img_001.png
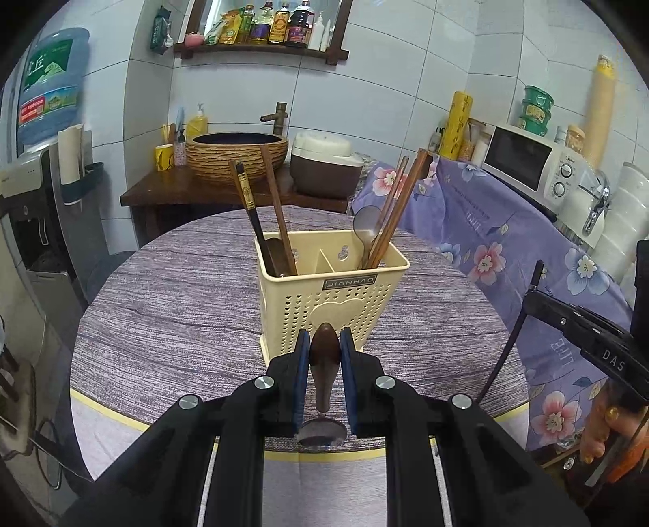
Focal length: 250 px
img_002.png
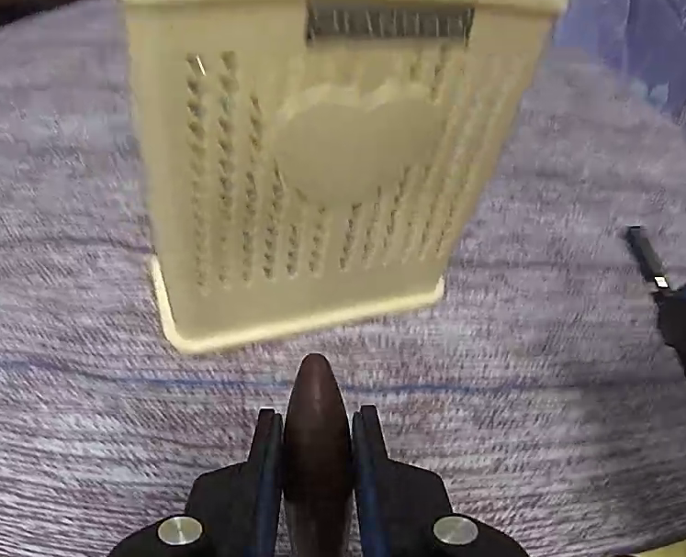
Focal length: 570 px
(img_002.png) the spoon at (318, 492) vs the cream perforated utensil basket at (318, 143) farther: The cream perforated utensil basket
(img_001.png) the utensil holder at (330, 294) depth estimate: 0.22 m
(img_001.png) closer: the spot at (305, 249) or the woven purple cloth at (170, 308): The spot at (305, 249)
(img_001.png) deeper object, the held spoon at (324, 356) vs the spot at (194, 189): The spot at (194, 189)
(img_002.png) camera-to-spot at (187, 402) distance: 0.21 m
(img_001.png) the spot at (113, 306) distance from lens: 0.29 m
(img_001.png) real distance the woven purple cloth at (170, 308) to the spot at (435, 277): 0.51 m
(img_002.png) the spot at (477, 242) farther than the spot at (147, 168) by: 0.14 m
